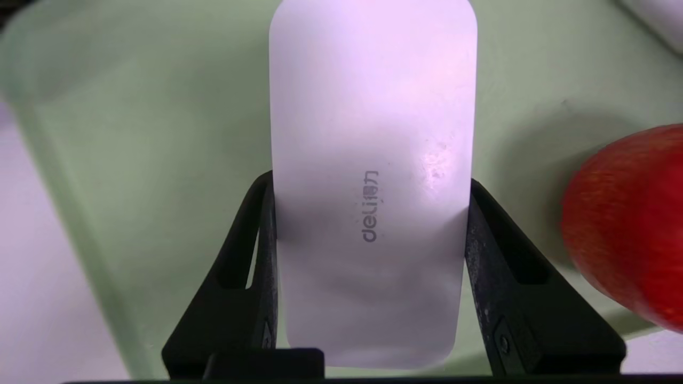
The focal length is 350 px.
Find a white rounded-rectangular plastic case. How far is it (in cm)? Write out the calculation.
Location: (373, 57)
Opposite edges: (274, 184), (469, 184)
Span in the image = 469 - 274 = 195 px
Real span ~ 6.6 cm
Distance = focal length * real span / span in the image = 350 * 6.6 / 195 = 11.8 cm
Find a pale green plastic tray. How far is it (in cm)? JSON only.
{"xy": [134, 75], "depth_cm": 19.0}
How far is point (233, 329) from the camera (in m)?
0.07
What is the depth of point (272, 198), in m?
0.12
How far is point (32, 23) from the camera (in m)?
0.18
